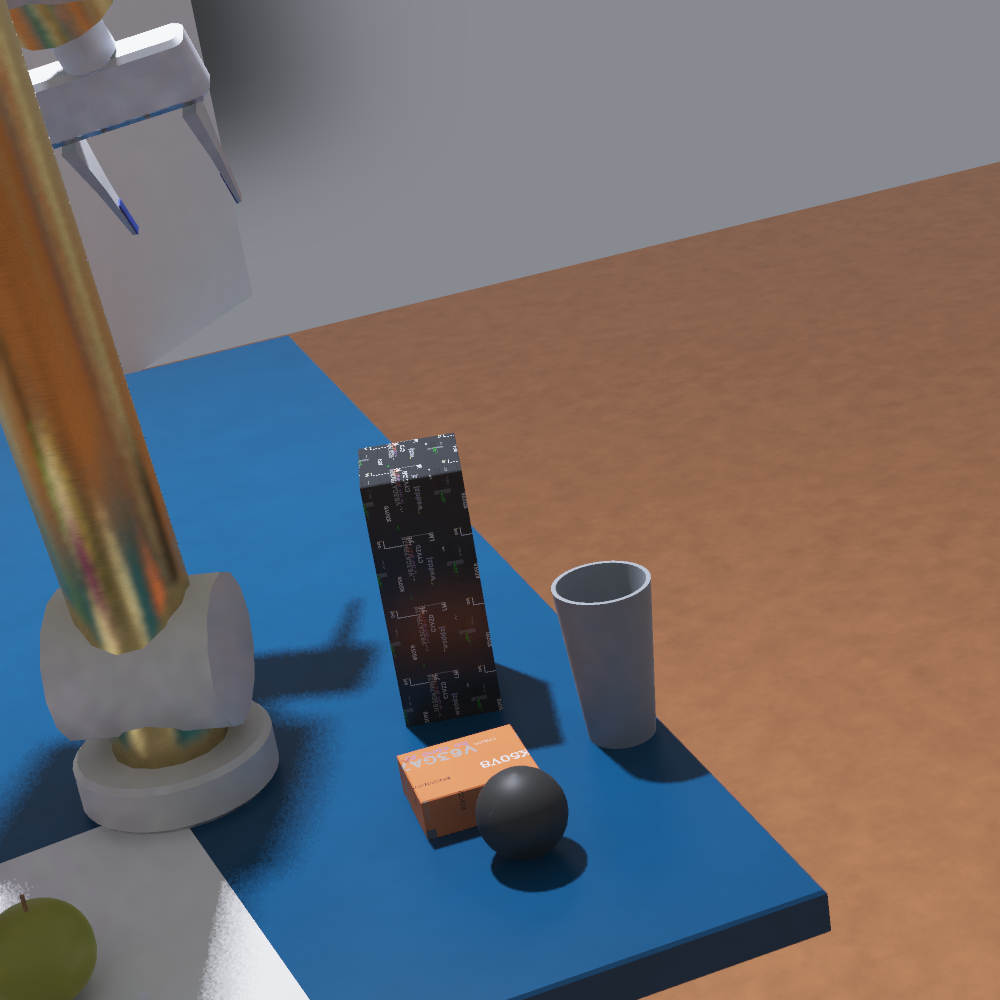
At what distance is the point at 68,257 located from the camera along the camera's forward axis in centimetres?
106.0

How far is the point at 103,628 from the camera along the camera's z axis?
46.30 inches

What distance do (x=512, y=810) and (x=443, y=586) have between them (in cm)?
21.7

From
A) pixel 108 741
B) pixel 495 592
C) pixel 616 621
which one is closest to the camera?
pixel 616 621

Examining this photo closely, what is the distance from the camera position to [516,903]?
3.540 feet

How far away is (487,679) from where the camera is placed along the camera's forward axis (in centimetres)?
128.9

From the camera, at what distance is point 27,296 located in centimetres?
105.0

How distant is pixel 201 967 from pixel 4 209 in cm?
44.8

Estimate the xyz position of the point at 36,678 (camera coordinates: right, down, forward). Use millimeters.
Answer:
(-371, 143, 1467)

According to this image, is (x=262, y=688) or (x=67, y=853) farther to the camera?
(x=262, y=688)

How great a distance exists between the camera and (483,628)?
1275 mm

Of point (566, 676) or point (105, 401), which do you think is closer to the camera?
point (105, 401)

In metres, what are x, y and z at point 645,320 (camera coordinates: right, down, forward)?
(0.420, -0.518, 5.290)

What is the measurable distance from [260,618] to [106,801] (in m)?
0.32

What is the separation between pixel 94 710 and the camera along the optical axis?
119.9 cm

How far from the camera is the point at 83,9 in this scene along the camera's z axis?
1.23m

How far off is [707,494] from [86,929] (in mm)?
3072
